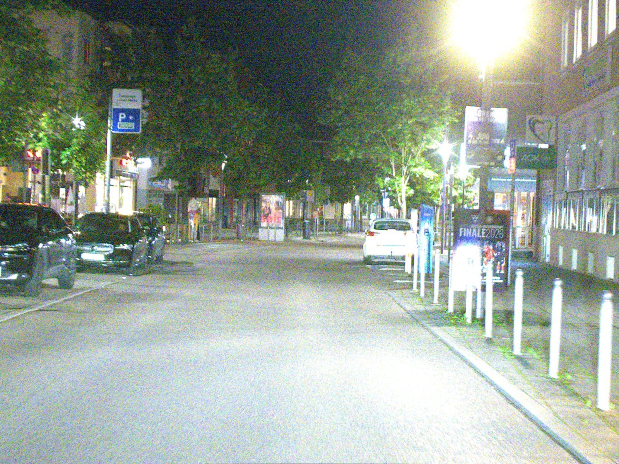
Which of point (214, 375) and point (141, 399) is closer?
point (141, 399)

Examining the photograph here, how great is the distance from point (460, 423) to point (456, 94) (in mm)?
51279

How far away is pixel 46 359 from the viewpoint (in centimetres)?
1331

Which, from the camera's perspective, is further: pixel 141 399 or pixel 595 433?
pixel 141 399

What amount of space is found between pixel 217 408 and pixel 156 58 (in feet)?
162

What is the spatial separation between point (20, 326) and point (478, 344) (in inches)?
226

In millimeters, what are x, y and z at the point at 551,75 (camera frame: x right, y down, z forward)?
(9340, -5997, 51184)

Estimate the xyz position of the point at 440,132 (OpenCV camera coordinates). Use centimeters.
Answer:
(568, -430, 5761)

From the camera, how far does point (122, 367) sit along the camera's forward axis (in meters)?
12.7

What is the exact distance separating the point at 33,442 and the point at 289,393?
319 centimetres

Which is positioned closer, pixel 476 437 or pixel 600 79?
pixel 476 437

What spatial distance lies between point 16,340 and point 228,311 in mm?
5917

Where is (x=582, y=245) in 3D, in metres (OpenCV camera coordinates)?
(7.76, 0.38, 37.68)

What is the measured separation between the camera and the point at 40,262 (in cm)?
2161

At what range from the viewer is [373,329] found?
59.4ft

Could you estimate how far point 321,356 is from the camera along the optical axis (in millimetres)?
14227

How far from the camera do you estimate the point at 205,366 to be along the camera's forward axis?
13.0 m

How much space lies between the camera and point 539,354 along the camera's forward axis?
47.2 feet

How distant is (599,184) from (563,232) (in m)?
7.03

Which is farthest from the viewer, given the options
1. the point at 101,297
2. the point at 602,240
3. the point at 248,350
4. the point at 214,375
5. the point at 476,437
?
the point at 602,240

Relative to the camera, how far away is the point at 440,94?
57.4 metres

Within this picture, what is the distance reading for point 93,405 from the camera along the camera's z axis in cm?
1028

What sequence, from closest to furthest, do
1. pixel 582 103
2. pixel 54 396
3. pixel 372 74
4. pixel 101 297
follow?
pixel 54 396
pixel 101 297
pixel 582 103
pixel 372 74
